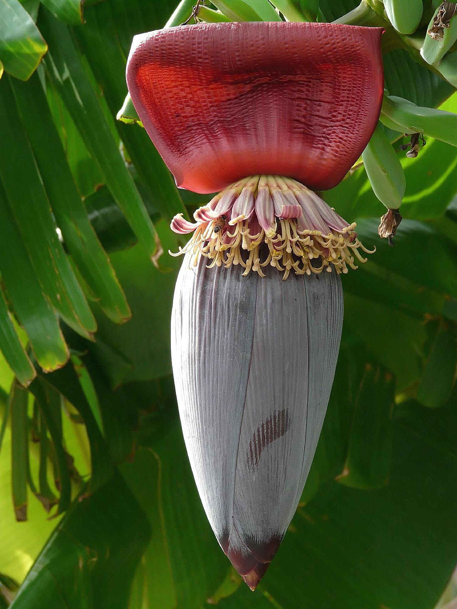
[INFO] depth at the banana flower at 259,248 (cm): 60.7
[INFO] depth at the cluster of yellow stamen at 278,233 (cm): 61.1
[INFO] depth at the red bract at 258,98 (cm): 59.9
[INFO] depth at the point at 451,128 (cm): 59.3
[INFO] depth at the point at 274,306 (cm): 59.0
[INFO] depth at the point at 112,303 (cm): 87.7
